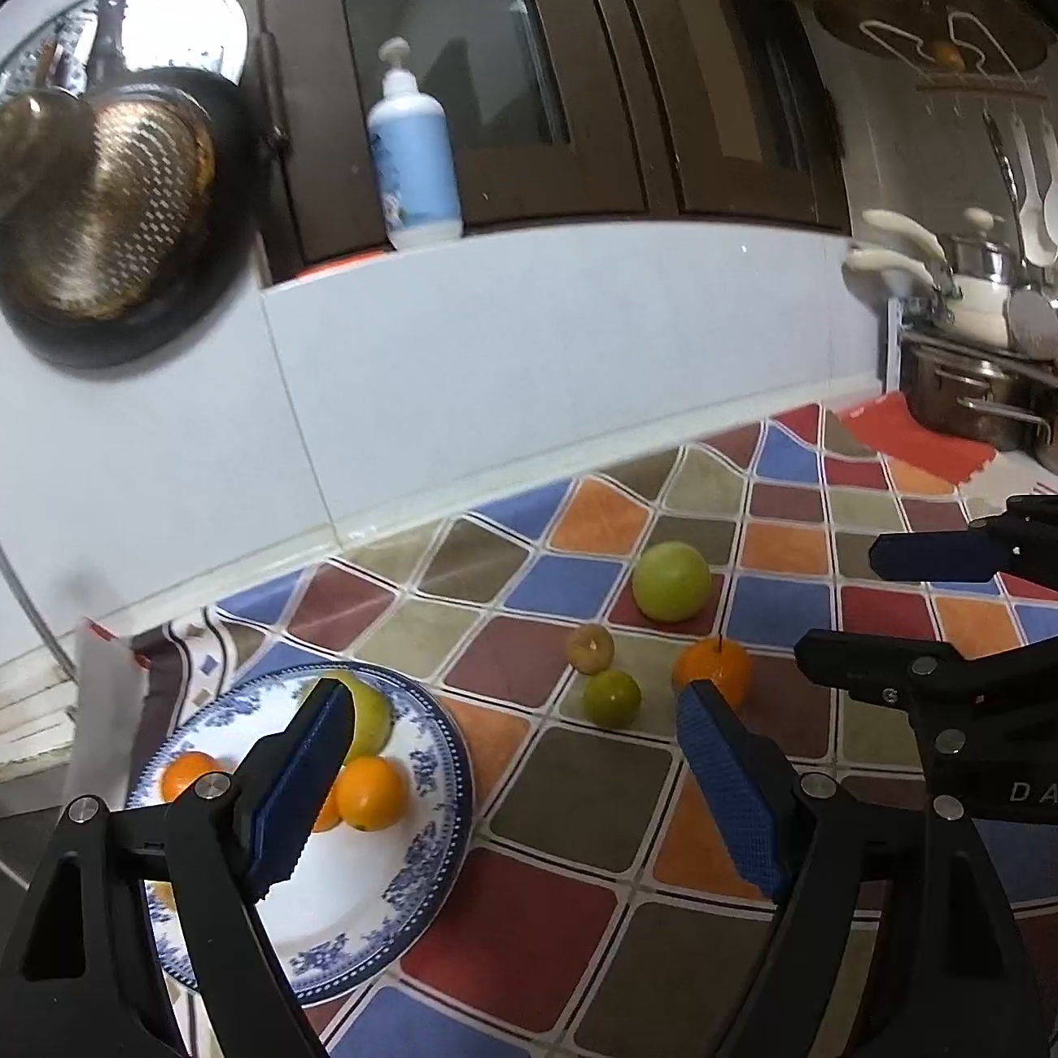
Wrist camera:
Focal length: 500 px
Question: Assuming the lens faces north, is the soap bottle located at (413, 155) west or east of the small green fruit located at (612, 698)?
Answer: west

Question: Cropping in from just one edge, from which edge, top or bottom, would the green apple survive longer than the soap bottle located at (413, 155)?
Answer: top

